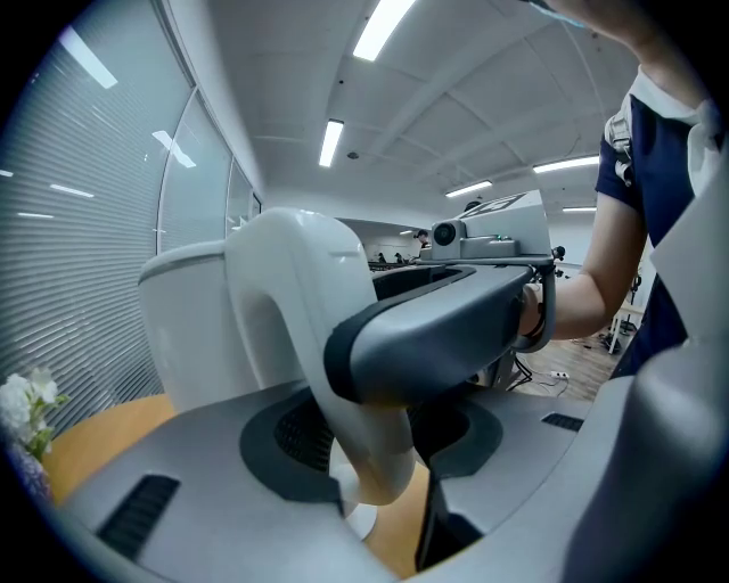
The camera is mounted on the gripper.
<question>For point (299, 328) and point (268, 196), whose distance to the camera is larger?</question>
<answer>point (268, 196)</answer>
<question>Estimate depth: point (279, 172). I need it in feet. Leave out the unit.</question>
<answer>9.4</answer>
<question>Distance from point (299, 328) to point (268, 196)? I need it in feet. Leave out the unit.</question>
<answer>13.1</answer>
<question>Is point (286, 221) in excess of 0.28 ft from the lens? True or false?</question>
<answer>False.</answer>
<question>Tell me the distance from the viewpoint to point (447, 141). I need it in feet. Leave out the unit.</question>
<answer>8.6</answer>
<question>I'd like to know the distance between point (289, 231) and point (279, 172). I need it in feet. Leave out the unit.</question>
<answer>13.3</answer>
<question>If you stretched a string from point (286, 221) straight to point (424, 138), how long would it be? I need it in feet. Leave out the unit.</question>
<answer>13.6</answer>
